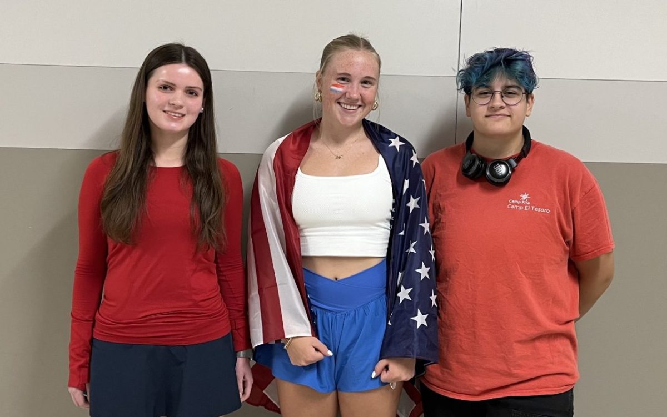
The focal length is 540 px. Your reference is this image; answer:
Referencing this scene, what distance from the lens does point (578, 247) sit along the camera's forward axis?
5.25 ft

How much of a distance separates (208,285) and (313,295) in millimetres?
312

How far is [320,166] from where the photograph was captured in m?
1.67

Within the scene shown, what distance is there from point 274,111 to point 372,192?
562 millimetres

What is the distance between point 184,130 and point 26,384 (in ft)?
3.84

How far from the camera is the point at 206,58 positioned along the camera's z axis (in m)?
1.92

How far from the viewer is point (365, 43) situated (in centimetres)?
164

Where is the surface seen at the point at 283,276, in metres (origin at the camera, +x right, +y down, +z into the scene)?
(-0.15, 0.21, 1.63)

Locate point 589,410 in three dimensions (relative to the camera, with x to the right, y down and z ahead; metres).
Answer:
(0.95, 0.75, 2.00)

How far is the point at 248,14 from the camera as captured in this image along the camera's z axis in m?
1.91

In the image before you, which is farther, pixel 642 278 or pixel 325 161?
pixel 642 278

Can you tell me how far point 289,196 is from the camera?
1.66m

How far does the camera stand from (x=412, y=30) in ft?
6.27

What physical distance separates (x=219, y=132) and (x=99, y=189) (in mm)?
520

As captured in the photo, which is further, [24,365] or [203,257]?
[24,365]

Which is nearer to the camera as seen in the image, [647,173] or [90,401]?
[90,401]

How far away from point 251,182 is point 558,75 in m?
1.17

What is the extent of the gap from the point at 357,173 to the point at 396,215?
0.58 feet

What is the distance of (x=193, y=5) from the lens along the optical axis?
1901mm

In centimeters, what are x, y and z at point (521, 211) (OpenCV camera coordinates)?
(55, 1, 157)

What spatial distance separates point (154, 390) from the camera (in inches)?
60.1
